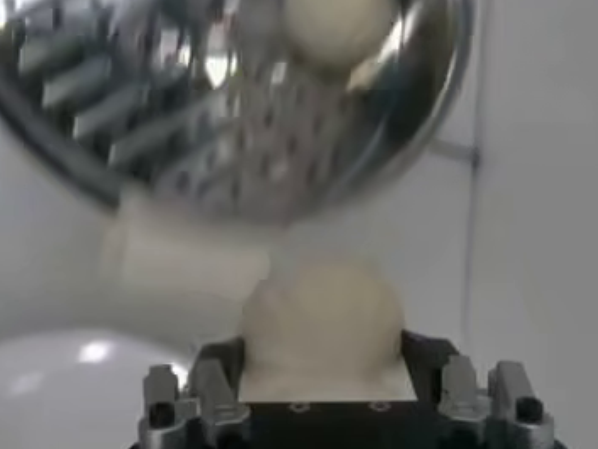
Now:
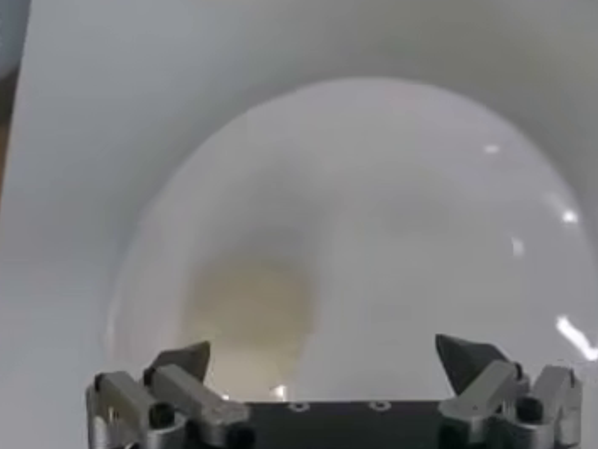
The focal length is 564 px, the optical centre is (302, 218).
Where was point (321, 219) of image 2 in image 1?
[14, 445]
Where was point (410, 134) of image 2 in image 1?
[89, 368]
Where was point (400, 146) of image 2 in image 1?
[82, 378]
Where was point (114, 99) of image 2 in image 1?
out of view
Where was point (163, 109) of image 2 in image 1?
out of view
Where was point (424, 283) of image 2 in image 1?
out of view
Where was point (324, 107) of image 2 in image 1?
[7, 359]
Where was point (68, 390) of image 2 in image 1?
out of view
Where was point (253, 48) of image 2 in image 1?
out of view
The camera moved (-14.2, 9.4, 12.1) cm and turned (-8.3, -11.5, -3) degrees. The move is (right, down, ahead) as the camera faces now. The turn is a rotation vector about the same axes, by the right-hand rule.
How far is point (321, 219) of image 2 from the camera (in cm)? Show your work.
Match in image 1: (14, 445)
Lens distortion: small
Corrected for the turn = (14, 445) rotated by (8.3, 11.5, 3) degrees = (146, 331)
Disparity in x = 146 - 321 = -175 px
Pixels from centre = 146 - 302 = -156 px
Depth = (focal length · move right - pixels from centre · move ahead) / disparity = (564 · (-14.2) - (-156) · 12.1) / (-175) = (-8008.8 - (-1887.6)) / (-175) = -6121.2 / (-175) = 35.0 cm
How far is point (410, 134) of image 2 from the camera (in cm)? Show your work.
Match in image 1: (89, 368)
Lens distortion: small
Corrected for the turn = (89, 368) rotated by (8.3, 11.5, 3) degrees = (210, 270)
Disparity in x = 210 - 410 = -200 px
Pixels from centre = 210 - 302 = -92 px
Depth = (focal length · move right - pixels from centre · move ahead) / disparity = (564 · (-14.2) - (-92) · 12.1) / (-200) = (-8008.8 - (-1113.2)) / (-200) = -6895.6 / (-200) = 34.5 cm
